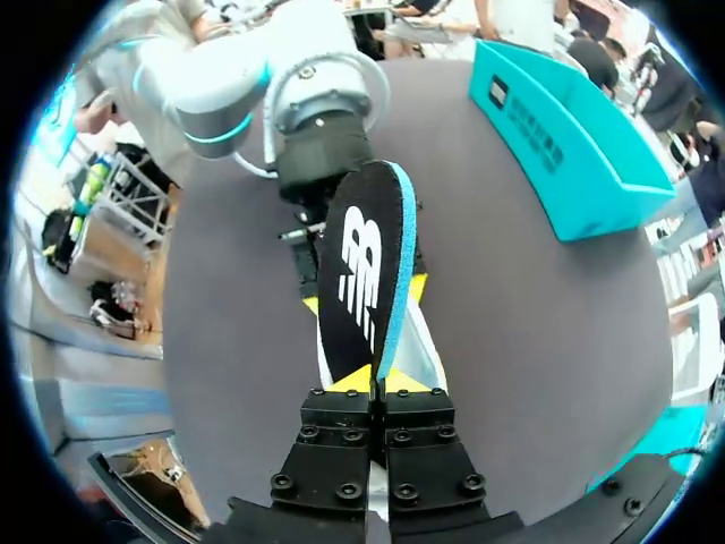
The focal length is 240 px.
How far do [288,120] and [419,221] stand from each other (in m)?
0.192

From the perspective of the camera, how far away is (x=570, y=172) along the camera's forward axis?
204mm

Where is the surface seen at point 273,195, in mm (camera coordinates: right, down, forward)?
(-160, -126, 321)

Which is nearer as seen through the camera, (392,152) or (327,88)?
(327,88)

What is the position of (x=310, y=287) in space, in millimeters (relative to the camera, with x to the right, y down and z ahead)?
(-62, 8, 213)

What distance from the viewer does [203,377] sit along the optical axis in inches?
9.80

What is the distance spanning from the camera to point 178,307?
0.927ft

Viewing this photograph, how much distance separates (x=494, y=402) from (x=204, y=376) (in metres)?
0.377

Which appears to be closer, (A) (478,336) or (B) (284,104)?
(B) (284,104)

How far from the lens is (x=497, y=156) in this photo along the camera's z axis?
12.34 inches

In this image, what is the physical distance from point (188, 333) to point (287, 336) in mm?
181

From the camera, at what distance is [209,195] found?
0.341m

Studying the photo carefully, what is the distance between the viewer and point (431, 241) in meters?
0.280

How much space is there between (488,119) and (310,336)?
1.536 ft

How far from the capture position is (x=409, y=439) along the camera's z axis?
0.218ft

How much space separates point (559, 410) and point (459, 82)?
0.650 metres

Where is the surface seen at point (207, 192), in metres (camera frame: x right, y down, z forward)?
(-0.323, -0.164, 0.344)

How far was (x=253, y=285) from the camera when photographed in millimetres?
282

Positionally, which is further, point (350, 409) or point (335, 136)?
point (335, 136)

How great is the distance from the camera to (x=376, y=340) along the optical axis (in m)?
0.103

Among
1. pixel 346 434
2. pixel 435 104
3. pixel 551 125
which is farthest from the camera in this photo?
pixel 435 104

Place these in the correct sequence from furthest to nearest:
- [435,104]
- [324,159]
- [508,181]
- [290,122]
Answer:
[435,104] → [508,181] → [290,122] → [324,159]

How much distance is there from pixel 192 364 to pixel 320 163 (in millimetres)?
333
